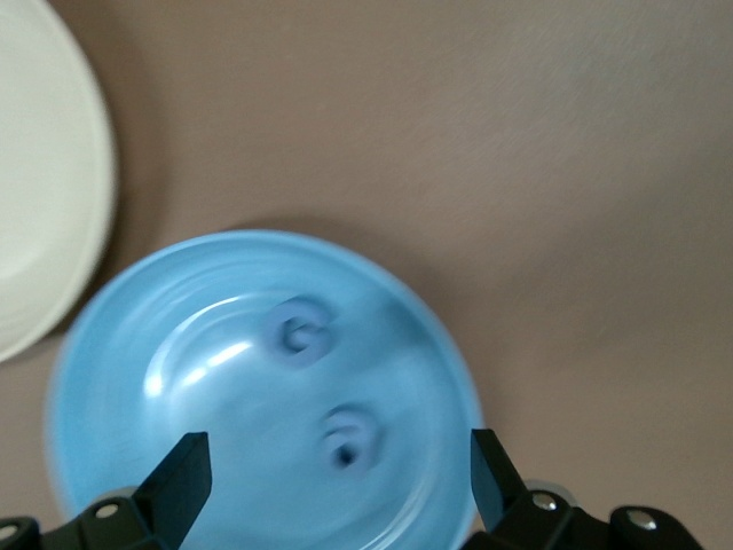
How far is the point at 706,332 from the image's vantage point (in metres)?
0.202

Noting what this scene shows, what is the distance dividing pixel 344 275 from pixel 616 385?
13.9cm

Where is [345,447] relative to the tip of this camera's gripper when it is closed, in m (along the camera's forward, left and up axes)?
(0.051, 0.001, -0.023)

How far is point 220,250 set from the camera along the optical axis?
0.639 feet

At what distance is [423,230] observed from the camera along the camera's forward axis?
0.674ft

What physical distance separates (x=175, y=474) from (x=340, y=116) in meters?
0.157

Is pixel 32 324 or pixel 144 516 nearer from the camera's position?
pixel 144 516

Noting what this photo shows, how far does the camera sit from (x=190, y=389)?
0.722 feet

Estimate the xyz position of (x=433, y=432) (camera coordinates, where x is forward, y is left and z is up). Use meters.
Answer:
(0.205, -0.030, -0.072)

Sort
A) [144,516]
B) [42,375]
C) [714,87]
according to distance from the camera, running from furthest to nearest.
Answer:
[42,375] → [714,87] → [144,516]

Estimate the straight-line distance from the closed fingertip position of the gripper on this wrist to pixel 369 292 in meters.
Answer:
0.065

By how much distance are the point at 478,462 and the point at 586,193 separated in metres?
0.130

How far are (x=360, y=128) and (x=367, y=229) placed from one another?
0.046m

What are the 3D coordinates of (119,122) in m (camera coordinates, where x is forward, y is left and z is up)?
(0.211, 0.120, 0.074)

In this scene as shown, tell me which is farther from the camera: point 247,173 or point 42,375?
point 42,375

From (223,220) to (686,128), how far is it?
0.213 metres

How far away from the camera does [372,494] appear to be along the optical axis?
218 millimetres

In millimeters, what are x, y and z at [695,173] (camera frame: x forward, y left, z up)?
(193, -144, 46)

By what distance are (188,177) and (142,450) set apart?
0.139 metres

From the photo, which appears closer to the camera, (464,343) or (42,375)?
(464,343)

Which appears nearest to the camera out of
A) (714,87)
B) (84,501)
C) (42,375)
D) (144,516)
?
(144,516)

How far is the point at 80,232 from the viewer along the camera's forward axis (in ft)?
0.694

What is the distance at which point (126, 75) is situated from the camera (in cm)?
20.8

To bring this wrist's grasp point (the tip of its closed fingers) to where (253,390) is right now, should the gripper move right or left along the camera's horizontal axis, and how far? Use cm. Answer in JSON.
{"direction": "left", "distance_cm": 4.6}

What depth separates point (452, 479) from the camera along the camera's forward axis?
0.653ft

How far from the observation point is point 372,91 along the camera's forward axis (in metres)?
0.199

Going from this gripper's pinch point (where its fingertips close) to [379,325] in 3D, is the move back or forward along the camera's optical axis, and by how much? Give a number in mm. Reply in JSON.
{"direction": "forward", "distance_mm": 40}
